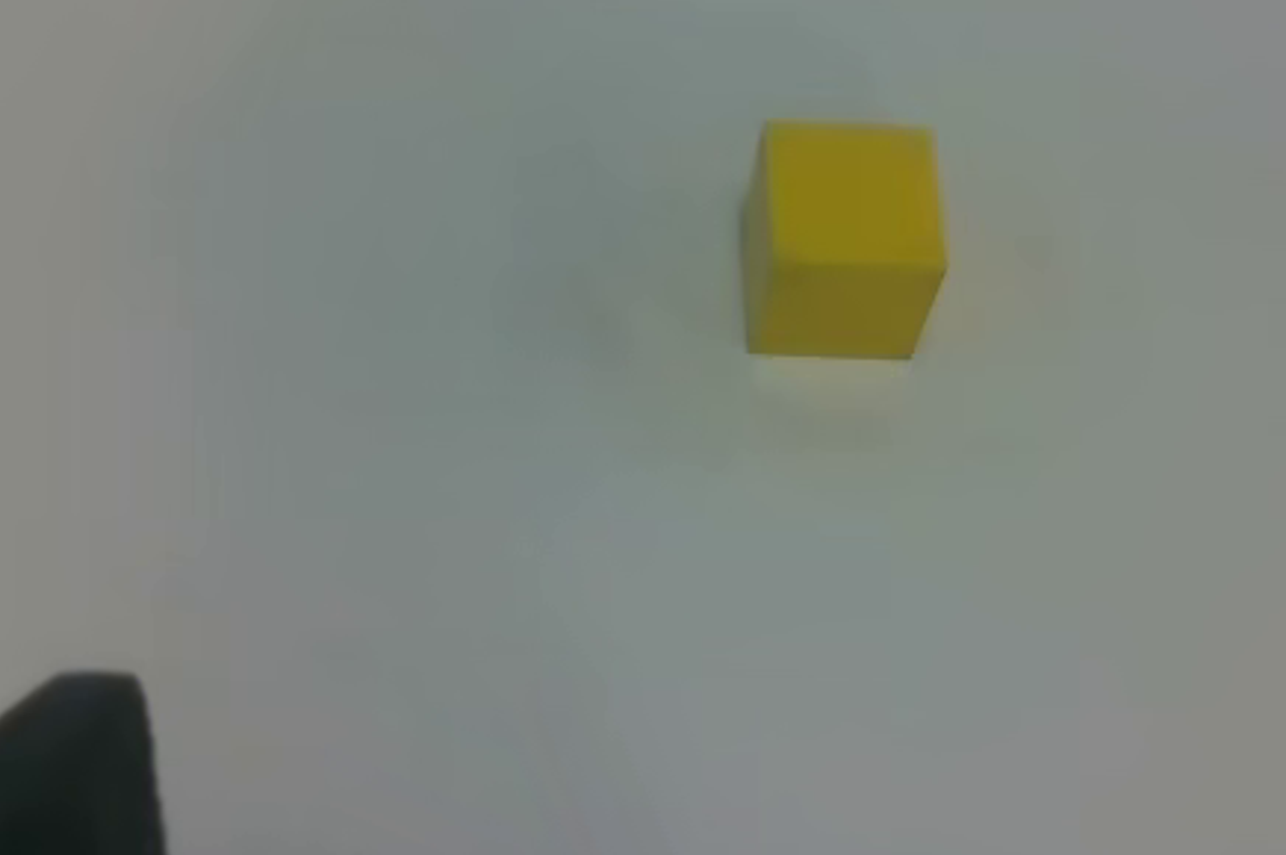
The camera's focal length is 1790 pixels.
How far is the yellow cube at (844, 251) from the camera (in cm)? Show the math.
Physical size ≈ 5.5 cm
Opposite edges: (841, 353), (848, 124)
Apparent size = √((848 - 841)² + (353 - 124)²) = 229 px
Distance = focal length × physical size / apparent size = 1790 × 5.5 / 229 = 43.0 cm
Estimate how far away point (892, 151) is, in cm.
41.4
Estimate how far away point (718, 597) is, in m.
0.40
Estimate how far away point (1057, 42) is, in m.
0.50
